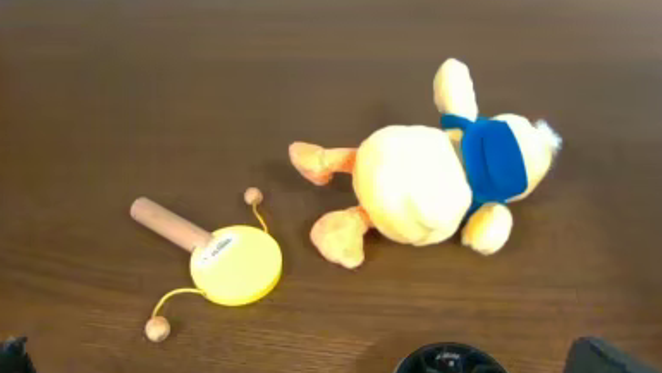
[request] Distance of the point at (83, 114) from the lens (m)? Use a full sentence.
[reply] In camera coordinates, the point at (83, 114) has a depth of 0.45 m.
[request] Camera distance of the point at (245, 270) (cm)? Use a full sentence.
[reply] The point at (245, 270) lies at roughly 30 cm from the camera.
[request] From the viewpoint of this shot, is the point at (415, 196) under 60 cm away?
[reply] Yes.
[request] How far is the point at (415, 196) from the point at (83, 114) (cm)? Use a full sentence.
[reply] The vector from the point at (415, 196) to the point at (83, 114) has a length of 30 cm.
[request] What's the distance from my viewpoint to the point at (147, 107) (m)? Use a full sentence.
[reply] Along the camera's viewing axis, the point at (147, 107) is 0.45 m out.
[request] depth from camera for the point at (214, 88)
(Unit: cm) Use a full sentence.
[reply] From where the picture was taken, the point at (214, 88) is about 47 cm away.
